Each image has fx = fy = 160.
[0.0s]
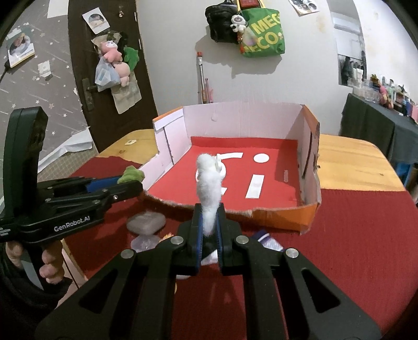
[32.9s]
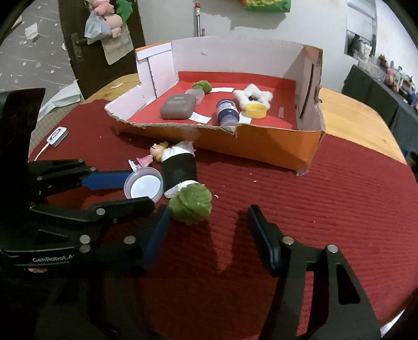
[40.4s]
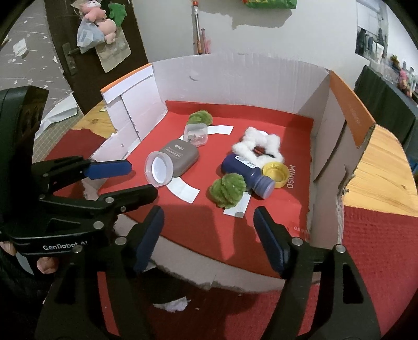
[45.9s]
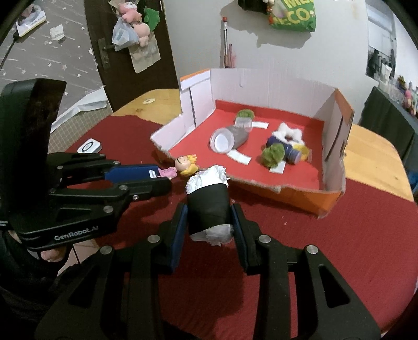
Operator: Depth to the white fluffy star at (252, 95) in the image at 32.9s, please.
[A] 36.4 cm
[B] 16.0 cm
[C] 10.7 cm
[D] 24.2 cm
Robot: [D] 24.2 cm
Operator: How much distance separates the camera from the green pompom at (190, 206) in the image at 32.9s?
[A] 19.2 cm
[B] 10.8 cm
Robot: [B] 10.8 cm
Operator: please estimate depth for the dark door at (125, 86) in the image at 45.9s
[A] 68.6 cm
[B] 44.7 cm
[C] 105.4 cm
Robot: [C] 105.4 cm
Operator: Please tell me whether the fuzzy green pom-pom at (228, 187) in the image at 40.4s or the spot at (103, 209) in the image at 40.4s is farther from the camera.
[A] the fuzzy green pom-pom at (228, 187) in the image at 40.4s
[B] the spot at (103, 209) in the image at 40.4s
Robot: [A] the fuzzy green pom-pom at (228, 187) in the image at 40.4s
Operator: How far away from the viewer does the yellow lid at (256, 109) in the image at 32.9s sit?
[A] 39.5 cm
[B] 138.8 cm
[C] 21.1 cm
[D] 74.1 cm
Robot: [C] 21.1 cm
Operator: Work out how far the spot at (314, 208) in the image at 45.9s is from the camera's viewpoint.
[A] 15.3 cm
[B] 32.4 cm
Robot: [A] 15.3 cm
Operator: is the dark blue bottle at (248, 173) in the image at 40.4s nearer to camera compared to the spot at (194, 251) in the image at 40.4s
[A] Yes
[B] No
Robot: [B] No
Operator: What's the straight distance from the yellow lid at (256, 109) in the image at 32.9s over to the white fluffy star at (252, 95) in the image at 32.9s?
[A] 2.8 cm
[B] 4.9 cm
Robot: [B] 4.9 cm
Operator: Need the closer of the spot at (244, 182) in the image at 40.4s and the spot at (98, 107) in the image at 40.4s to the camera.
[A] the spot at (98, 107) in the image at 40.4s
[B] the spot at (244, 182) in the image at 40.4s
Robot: [B] the spot at (244, 182) in the image at 40.4s
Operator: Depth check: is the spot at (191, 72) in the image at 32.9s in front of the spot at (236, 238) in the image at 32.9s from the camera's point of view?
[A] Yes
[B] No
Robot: [B] No
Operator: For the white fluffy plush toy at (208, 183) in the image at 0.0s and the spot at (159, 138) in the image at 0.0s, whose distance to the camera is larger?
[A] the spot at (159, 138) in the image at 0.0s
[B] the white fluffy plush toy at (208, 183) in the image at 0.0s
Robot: [A] the spot at (159, 138) in the image at 0.0s
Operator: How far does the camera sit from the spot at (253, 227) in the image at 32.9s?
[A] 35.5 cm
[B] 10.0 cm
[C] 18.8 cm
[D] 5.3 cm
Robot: [B] 10.0 cm
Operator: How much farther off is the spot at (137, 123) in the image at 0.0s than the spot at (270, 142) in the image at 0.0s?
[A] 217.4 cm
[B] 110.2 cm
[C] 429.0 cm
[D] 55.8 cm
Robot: [B] 110.2 cm
